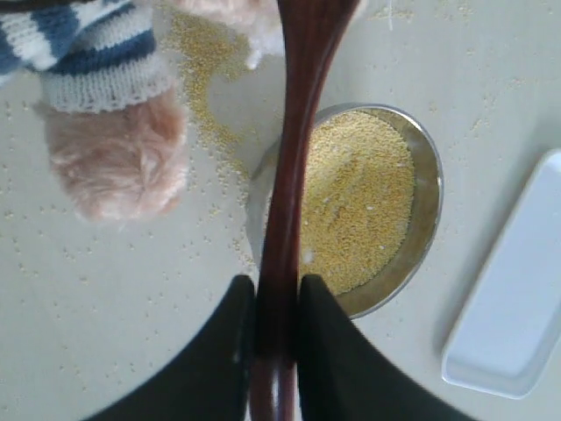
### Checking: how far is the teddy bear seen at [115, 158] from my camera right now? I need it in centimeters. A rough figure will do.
I'd say 14 cm.

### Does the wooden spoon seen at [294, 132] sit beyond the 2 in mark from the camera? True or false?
True

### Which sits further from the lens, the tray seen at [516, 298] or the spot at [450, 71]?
The tray seen at [516, 298] is deeper.

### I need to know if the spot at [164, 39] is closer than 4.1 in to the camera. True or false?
False

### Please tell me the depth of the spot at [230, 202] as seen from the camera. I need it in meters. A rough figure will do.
Approximately 0.29 m.

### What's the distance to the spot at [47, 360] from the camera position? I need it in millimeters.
About 259 mm.

